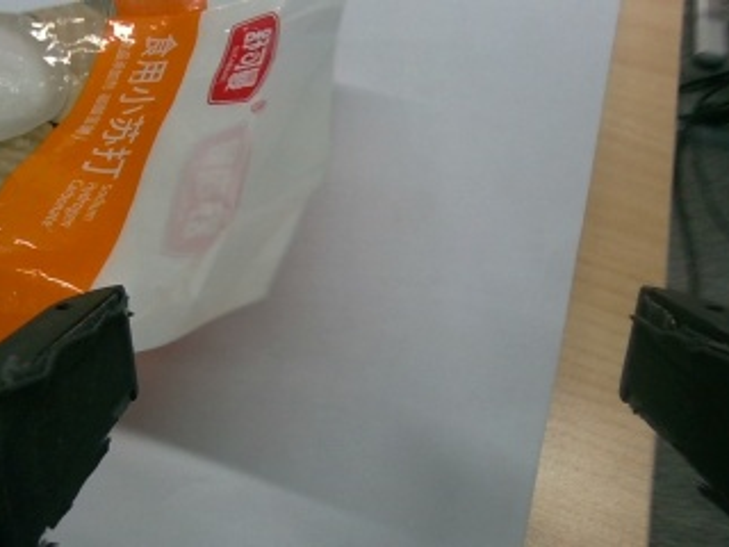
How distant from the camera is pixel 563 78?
9.20 inches

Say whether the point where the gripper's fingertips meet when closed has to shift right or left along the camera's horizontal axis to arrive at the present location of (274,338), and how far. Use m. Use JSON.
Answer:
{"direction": "left", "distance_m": 0.031}

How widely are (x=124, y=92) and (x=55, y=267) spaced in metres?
0.077

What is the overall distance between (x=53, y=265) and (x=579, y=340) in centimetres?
16.5

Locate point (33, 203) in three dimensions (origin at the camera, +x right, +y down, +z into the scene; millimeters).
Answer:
(-94, -20, 134)

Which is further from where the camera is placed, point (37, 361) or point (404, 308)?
point (404, 308)

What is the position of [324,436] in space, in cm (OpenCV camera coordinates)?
(-1.2, 4.8, 14.4)

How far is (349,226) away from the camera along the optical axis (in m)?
0.183

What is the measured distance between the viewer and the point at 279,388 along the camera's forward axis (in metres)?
0.150

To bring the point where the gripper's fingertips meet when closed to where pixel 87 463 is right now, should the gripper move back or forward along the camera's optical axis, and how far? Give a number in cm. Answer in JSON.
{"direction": "back", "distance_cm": 4.2}

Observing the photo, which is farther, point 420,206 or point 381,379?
point 420,206

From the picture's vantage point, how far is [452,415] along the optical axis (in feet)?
0.497

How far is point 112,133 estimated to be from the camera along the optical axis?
0.513 ft

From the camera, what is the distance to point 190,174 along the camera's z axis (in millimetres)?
140

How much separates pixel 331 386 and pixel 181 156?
0.083 m

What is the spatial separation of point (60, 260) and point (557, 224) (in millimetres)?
167

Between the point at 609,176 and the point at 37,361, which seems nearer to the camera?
the point at 37,361

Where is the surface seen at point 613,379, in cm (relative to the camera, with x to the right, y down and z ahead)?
(8.2, 3.5, 16.8)

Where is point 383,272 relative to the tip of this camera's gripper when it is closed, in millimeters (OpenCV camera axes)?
(5, -7, 62)

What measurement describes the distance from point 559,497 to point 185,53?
194 millimetres

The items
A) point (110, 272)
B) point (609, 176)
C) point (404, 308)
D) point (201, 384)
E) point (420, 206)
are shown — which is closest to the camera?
point (110, 272)

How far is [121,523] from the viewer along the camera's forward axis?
127 mm

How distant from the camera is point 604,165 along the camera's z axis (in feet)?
0.724

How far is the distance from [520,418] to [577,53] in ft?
0.603

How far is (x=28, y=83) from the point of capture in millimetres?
165

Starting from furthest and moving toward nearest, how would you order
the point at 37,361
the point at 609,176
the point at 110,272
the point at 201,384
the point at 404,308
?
the point at 609,176 → the point at 404,308 → the point at 201,384 → the point at 110,272 → the point at 37,361

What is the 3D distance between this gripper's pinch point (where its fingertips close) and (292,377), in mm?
53
